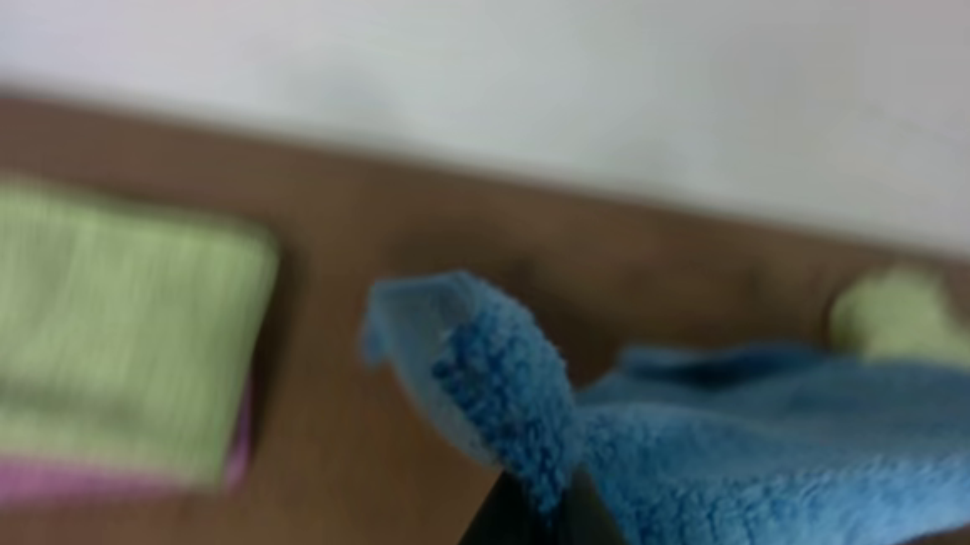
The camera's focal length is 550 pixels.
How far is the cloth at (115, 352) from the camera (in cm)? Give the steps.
Physical size ≈ 12.2 cm
Edge pixels: (97, 466), (140, 207)
Size in pixels = √((140 − 97)² + (466 − 207)²) = 263 px
Depth = focal length × physical size / size in pixels = 550 × 12.2 / 263 = 25.5 cm
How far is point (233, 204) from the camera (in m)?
0.372
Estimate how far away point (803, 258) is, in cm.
56.7
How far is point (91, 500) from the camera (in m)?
0.271
